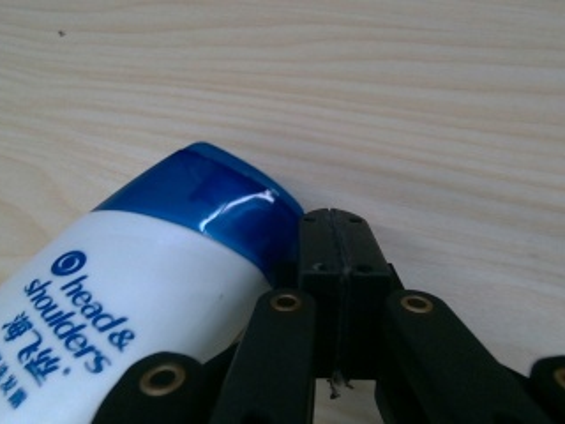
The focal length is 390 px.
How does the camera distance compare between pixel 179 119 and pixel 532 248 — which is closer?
pixel 532 248

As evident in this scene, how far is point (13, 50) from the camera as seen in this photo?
7.67 inches

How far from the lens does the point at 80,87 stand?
0.175 meters

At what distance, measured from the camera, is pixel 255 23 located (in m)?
0.181

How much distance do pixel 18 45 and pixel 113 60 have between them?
0.059 m

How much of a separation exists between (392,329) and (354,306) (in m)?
0.010

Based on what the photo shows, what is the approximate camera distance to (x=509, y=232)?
0.387ft

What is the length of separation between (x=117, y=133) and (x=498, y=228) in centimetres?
14.6

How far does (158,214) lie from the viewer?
99mm

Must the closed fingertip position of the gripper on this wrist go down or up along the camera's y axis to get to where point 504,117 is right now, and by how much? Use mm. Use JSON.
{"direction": "up", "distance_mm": 41}

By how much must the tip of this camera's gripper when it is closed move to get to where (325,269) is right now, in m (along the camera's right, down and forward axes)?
(-0.003, 0.005, -0.037)

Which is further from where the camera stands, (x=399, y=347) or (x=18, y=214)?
(x=18, y=214)

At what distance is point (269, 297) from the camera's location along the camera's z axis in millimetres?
72

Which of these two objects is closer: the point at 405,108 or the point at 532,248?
the point at 532,248

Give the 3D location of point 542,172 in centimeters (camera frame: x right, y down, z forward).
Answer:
(8.7, -1.3, 12.6)

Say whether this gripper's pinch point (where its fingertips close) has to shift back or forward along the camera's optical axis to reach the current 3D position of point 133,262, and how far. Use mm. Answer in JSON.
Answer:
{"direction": "back", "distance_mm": 20}

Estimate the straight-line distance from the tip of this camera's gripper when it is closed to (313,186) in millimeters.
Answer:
27

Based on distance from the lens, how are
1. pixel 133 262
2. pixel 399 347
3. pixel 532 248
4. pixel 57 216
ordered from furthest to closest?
1. pixel 57 216
2. pixel 532 248
3. pixel 133 262
4. pixel 399 347

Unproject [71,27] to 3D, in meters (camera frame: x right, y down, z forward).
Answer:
(-0.108, -0.095, 0.198)

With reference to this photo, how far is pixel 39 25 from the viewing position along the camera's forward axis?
0.662 feet

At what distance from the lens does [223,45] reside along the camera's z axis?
0.176m

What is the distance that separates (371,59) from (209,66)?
7.1 cm

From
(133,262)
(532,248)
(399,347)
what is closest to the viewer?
(399,347)

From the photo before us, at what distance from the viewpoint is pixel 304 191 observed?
0.134 meters

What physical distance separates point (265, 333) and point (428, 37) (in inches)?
5.99

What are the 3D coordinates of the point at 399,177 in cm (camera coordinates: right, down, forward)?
(4.1, -1.2, 13.2)

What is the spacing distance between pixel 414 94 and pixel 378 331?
0.350ft
